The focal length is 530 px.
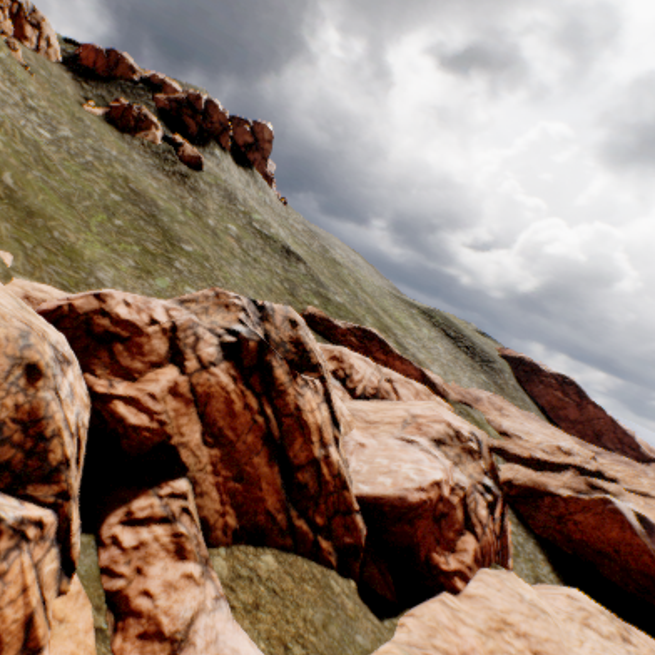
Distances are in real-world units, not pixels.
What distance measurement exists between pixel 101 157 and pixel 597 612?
49.2m

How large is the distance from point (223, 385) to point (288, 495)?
17.9 feet

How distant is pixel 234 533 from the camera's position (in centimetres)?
2014

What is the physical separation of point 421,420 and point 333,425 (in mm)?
9698

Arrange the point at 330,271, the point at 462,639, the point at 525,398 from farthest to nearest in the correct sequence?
the point at 525,398 > the point at 330,271 > the point at 462,639

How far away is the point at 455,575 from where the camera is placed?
2684 cm

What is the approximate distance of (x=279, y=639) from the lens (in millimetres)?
17876

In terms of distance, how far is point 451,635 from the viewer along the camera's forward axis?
2310 centimetres

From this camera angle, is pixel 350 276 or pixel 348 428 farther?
pixel 350 276

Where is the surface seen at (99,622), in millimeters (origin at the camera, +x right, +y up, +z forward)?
(-6437, -8302, 14028)

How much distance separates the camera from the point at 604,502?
42.2 meters

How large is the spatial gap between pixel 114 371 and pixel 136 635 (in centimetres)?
907

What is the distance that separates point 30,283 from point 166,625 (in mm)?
17458

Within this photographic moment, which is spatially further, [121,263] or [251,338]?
[121,263]

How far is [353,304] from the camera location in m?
64.6

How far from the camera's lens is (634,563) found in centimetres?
4255

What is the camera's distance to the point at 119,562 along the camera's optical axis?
1554 cm

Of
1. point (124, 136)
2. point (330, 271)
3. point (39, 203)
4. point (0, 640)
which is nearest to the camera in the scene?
point (0, 640)

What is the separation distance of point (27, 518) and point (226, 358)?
1144cm

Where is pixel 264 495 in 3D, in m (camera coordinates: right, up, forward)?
(-2.67, -6.86, 21.51)

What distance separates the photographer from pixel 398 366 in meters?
52.6

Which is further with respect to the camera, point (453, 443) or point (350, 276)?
point (350, 276)

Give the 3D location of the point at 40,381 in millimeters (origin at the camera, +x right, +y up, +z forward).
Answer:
(-7428, -1401, 12823)
